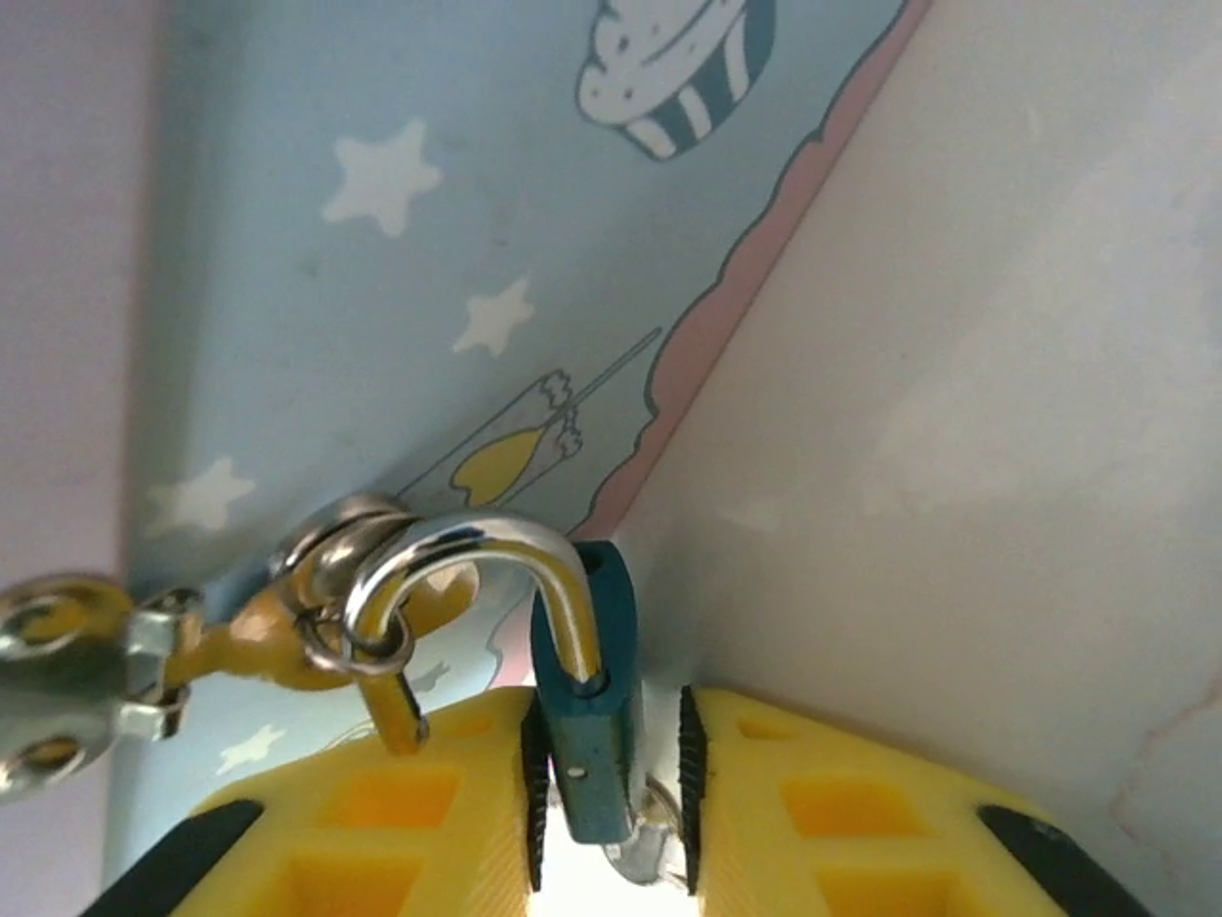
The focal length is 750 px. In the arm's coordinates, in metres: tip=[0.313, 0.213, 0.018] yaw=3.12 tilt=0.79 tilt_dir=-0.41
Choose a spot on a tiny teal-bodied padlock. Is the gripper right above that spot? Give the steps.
Tiny teal-bodied padlock: at (596, 660)
Spot straight below the gripper: (618, 726)
Offset right in the picture ≈ 0.010 m, after correcting for the viewing angle (in raw pixels, the point is left of the landing spot)
Offset up in the picture ≈ 0.017 m
Picture right, in the arm's axes = (cos(yaw), sin(yaw)) = (cos(3.12), sin(3.12)) = (-1.000, 0.022)
Picture up, in the arm's axes = (-sin(yaw), cos(yaw)) = (-0.022, -1.000)
Move = offset right * picture right + offset up * picture up = 0.010 * (-1.000, 0.022) + 0.017 * (-0.022, -1.000) = (-0.010, -0.017) m
New position = tip + move = (0.313, 0.213) + (-0.010, -0.017) = (0.303, 0.196) m
Distance to move = sqrt((-0.010)^2 + (-0.017)^2) = 0.01972 m
Lined up (within 0.02 m)? 0.01972 < 0.02, so yes
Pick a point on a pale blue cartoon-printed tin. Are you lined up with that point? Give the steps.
Pale blue cartoon-printed tin: at (344, 251)
Spot straight below the gripper: (618, 726)
Offset right in the picture ≈ 0.011 m, after correcting for the viewing angle (in raw pixels, the point is left of the landing spot)
Offset up in the picture ≈ 0.055 m
Picture right, in the arm's axes = (cos(yaw), sin(yaw)) = (cos(3.12), sin(3.12)) = (-1.000, 0.022)
Picture up, in the arm's axes = (-sin(yaw), cos(yaw)) = (-0.022, -1.000)
Move = offset right * picture right + offset up * picture up = 0.011 * (-1.000, 0.022) + 0.055 * (-0.022, -1.000) = (-0.012, -0.055) m
New position = tip + move = (0.313, 0.213) + (-0.012, -0.055) = (0.301, 0.158) m
Distance to move = sqrt((-0.012)^2 + (-0.055)^2) = 0.056 m
Lined up (within 0.02 m)? 0.056 >= 0.02, so no
